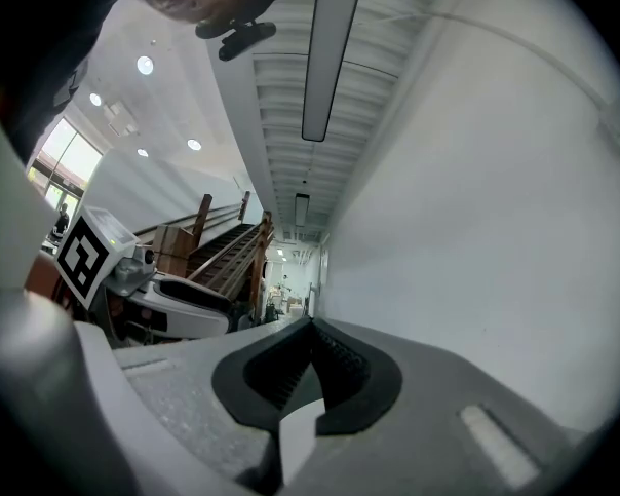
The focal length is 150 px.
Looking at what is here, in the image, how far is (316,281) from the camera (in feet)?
12.253

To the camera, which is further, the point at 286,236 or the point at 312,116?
the point at 286,236

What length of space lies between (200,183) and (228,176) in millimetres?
616

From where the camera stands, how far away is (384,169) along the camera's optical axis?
100.9cm

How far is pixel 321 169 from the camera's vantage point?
6.243 feet

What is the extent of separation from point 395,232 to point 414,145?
517mm

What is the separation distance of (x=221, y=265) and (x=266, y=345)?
198.9 centimetres

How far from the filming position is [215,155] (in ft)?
7.588

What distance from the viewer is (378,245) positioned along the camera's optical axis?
105.5 cm

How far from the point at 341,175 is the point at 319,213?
1.239 meters

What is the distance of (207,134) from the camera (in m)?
1.834

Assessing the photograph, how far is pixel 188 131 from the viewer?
68.35 inches

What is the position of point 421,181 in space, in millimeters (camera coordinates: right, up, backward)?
(550, 327, -622)

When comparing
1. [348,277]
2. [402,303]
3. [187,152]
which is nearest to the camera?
[402,303]

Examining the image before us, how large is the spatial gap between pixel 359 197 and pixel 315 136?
761mm

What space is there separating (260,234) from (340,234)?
1.442m

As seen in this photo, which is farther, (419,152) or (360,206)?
(360,206)

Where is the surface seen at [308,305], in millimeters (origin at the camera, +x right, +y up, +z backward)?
(-44, -1479, -3845)

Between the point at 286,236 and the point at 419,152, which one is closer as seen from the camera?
the point at 419,152

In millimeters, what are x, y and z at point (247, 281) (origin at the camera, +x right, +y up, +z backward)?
(-1097, -603, -2608)

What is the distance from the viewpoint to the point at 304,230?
150.90 inches

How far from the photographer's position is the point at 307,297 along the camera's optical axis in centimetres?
386.9

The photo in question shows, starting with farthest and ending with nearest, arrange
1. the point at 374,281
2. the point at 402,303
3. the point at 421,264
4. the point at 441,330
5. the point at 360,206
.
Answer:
the point at 360,206, the point at 374,281, the point at 402,303, the point at 421,264, the point at 441,330
